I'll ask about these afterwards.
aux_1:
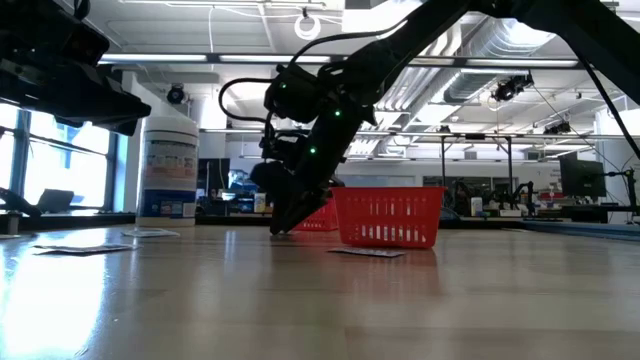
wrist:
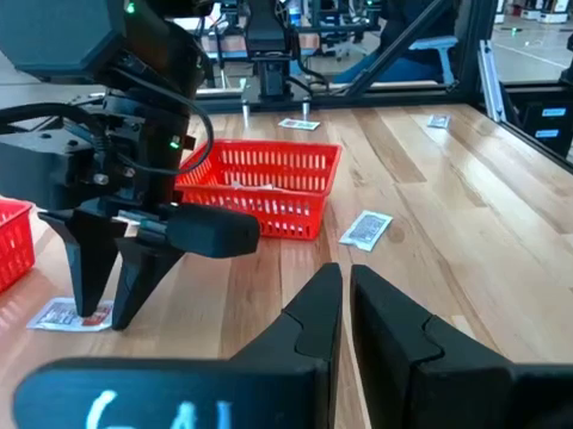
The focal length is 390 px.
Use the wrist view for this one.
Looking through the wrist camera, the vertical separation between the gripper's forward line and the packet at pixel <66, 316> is 0.113 m down.
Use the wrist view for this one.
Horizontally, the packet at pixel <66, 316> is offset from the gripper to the left.
